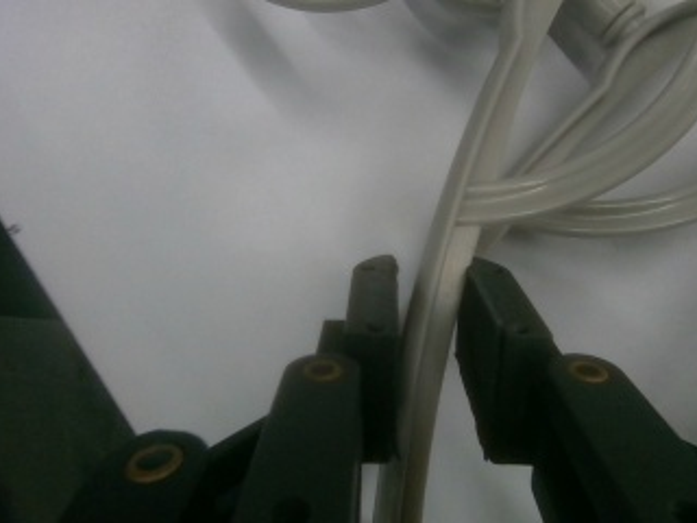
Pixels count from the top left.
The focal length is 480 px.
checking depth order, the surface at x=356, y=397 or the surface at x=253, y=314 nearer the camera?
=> the surface at x=356, y=397
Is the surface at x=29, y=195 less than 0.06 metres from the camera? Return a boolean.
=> false
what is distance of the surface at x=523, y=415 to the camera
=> 0.071 metres
